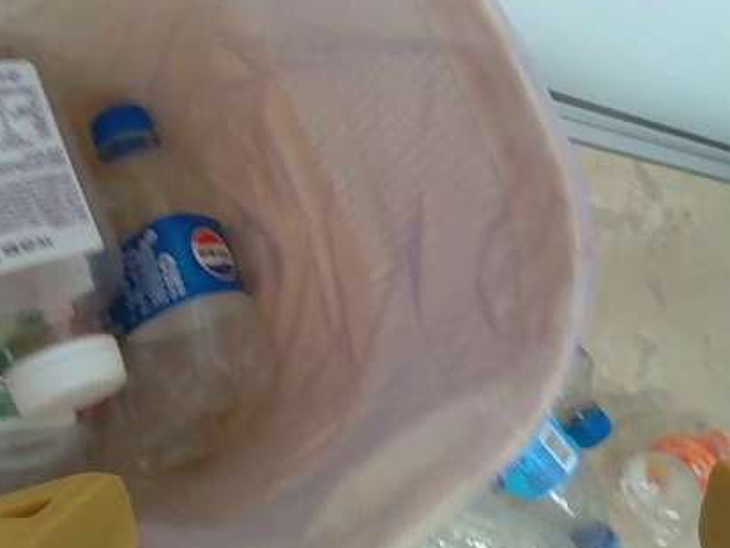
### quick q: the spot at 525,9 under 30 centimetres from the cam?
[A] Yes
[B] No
B

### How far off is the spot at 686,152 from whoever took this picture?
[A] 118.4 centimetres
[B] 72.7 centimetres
B

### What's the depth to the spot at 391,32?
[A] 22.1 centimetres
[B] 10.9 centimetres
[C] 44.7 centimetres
A

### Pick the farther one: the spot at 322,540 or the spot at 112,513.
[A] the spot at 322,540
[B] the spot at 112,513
A

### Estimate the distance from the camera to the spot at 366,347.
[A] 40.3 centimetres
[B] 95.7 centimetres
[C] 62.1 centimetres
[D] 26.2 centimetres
D

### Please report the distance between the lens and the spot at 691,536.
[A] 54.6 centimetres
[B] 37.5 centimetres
A

